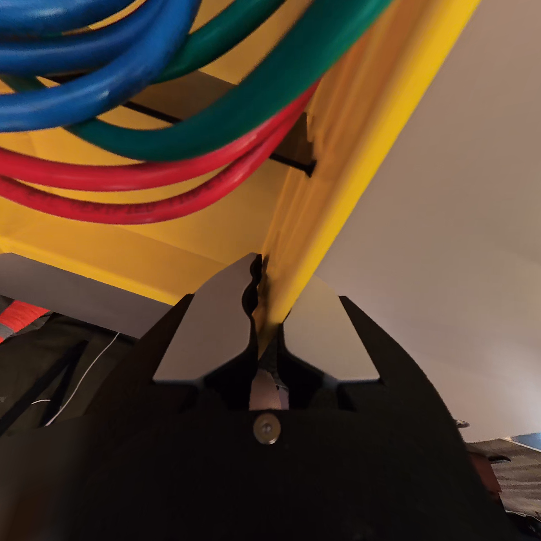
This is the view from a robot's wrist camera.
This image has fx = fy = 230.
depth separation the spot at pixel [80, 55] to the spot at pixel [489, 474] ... 225.8 centimeters
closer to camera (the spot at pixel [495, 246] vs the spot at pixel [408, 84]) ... The spot at pixel [408, 84]
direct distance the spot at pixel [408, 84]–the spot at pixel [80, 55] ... 7.1 centimeters
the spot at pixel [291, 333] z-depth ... 7.8 centimeters
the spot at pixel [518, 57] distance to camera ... 9.6 centimeters
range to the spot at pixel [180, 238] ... 19.1 centimeters
